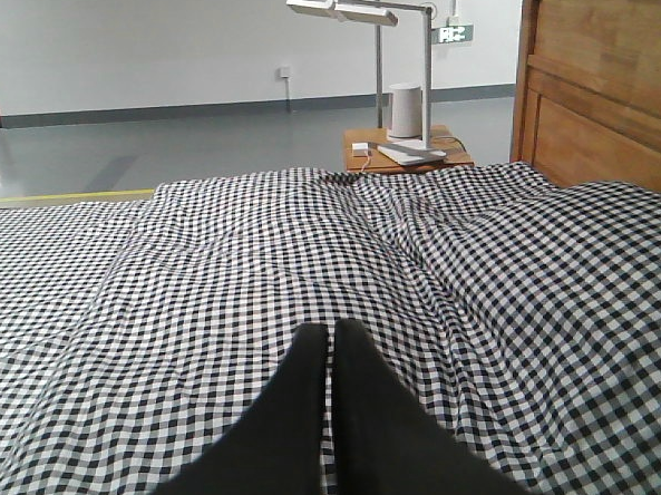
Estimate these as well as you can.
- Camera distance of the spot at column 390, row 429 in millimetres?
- 77 mm
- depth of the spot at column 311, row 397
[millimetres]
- 86 mm
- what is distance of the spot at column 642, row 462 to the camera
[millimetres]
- 574 mm
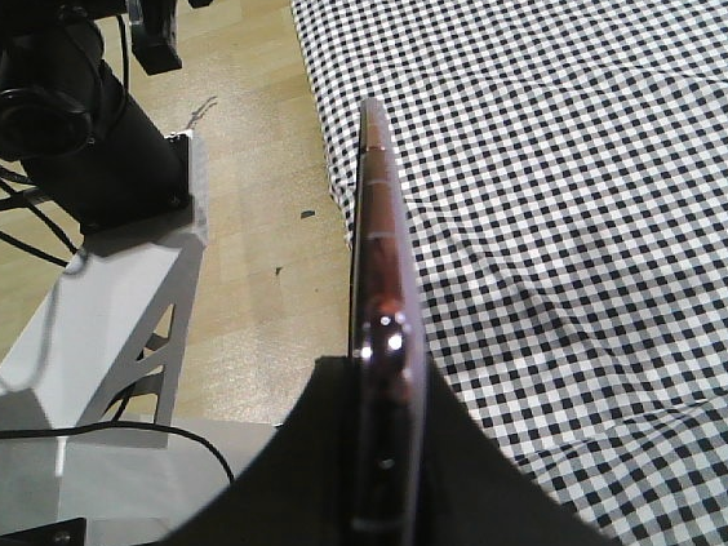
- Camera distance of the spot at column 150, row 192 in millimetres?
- 521 mm
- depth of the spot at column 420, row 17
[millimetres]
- 961 mm
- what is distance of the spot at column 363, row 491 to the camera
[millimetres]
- 87 mm
